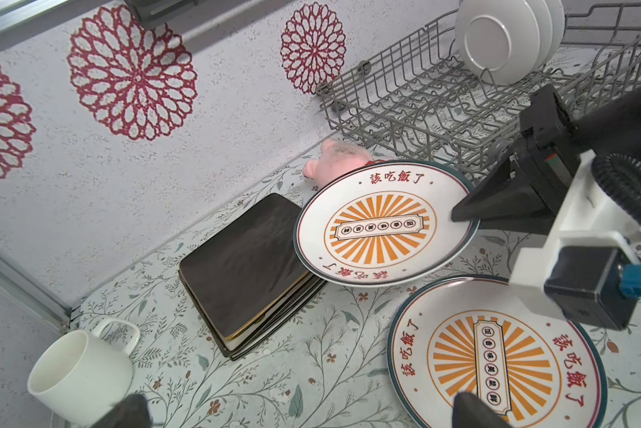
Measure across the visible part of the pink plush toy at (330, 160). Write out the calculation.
Physical span ≈ 10.5 cm
Edges: (303, 174), (358, 146)
Span in pixels = √((358 - 303)² + (174 - 146)²) = 62 px
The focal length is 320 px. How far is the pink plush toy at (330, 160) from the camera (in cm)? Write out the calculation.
Distance = focal length · physical span / span in pixels = 320 · 10.5 / 62 = 54.2 cm
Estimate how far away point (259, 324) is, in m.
0.39
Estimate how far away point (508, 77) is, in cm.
62.4
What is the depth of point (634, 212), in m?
0.15
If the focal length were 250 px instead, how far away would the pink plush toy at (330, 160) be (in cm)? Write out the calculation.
Distance = focal length · physical span / span in pixels = 250 · 10.5 / 62 = 42.3 cm
